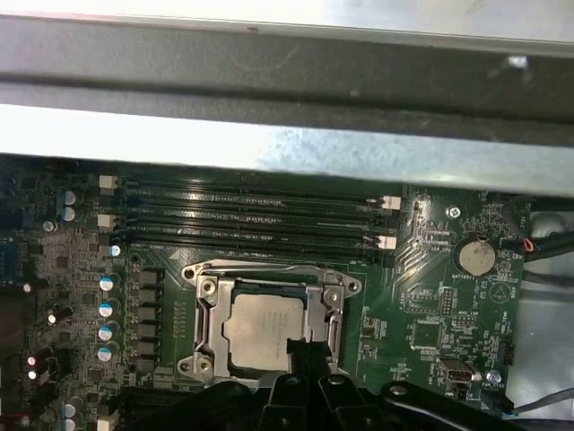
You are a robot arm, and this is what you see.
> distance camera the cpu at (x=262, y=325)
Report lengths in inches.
7.9 inches.
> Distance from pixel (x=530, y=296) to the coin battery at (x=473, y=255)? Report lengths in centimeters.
6.0 centimeters.
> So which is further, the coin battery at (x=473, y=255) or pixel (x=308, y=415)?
The coin battery at (x=473, y=255).
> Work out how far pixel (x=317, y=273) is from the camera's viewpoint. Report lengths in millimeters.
203 millimeters.
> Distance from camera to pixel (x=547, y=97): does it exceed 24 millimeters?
Yes.
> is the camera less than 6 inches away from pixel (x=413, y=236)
No.
